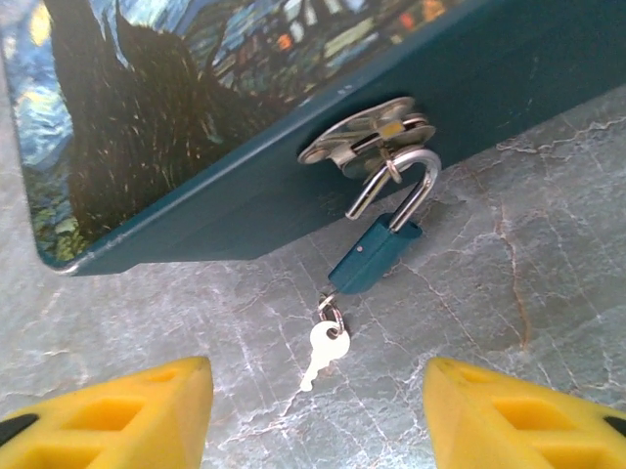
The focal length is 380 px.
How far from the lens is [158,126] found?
0.252 feet

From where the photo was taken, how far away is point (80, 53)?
92 mm

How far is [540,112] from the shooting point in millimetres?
102

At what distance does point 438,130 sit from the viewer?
9.1 centimetres

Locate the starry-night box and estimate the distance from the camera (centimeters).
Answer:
[196,98], 7.2 centimeters

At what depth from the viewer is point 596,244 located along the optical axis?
0.10 m

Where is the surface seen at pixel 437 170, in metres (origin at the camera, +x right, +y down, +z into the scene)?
(0.030, -0.015, 0.093)

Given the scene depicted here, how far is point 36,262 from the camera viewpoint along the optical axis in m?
0.24

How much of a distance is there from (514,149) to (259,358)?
119 millimetres

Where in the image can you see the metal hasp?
[370, 132]

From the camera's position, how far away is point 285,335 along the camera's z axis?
14.8cm

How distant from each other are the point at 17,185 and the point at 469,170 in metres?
0.28

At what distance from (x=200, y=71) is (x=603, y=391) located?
126 mm

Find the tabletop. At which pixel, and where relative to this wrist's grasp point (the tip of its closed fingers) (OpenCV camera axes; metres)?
(509, 322), offset (0.056, -0.008, 0.019)

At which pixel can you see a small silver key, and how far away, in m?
(326, 352), 0.139 m

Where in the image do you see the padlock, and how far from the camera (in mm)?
(377, 256), 108 mm

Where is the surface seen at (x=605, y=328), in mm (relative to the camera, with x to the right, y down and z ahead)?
(77, 26, 101)

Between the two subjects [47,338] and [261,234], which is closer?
[261,234]

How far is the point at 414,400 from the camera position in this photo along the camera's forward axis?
0.12m

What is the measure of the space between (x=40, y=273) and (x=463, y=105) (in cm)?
26.0

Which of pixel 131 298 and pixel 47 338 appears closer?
pixel 131 298

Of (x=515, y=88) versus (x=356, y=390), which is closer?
(x=515, y=88)
